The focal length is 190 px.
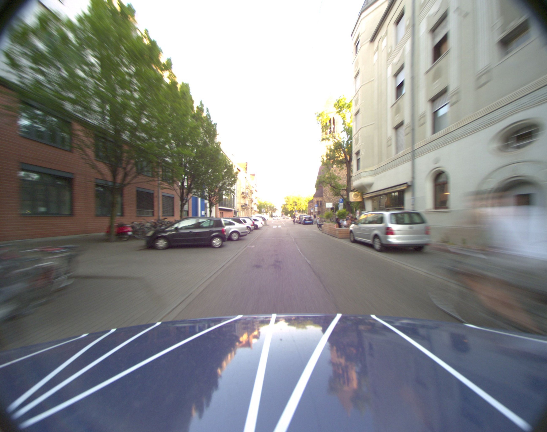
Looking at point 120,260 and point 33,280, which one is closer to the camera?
point 33,280

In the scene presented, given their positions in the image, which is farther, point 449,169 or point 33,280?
point 449,169

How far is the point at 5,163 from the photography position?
8.51m

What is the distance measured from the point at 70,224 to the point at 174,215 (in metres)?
11.1

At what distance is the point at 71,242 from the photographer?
10.2m

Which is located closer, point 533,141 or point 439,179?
point 533,141

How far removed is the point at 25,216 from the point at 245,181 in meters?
58.2

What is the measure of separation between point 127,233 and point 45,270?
7.73 meters

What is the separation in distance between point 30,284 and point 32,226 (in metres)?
10.2

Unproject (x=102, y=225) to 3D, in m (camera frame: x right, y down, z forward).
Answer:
(-11.79, 0.49, 13.16)

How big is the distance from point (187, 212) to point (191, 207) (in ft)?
3.20

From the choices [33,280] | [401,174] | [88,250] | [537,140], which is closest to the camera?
[33,280]

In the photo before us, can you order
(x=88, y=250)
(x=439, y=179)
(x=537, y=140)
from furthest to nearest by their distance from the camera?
1. (x=439, y=179)
2. (x=88, y=250)
3. (x=537, y=140)

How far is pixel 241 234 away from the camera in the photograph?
12663mm

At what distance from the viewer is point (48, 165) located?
1011 centimetres

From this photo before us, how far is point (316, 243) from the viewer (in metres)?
11.6

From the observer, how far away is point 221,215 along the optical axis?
4077 cm

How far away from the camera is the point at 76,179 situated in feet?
37.8

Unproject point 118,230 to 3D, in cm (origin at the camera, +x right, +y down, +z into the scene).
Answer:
(-838, 68, 1029)

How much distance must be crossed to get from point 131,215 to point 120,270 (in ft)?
40.4

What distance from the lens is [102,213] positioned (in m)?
13.3

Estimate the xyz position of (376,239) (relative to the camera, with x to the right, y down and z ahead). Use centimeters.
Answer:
(413, 85, 778)

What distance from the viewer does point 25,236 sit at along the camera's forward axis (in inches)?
360
